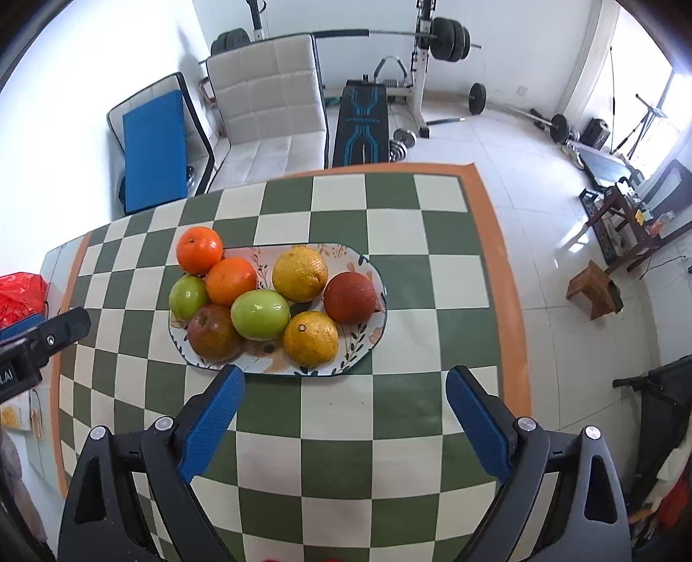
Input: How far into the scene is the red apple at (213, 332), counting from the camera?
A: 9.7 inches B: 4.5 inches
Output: A
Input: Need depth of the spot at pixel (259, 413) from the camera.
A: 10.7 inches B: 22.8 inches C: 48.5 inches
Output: A
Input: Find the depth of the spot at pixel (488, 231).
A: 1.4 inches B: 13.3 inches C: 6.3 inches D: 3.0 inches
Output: B
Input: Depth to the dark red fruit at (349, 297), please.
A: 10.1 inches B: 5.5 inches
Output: A
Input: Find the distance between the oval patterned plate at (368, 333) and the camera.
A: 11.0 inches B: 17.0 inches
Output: A
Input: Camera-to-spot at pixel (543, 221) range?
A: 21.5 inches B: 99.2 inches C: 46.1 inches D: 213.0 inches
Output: C
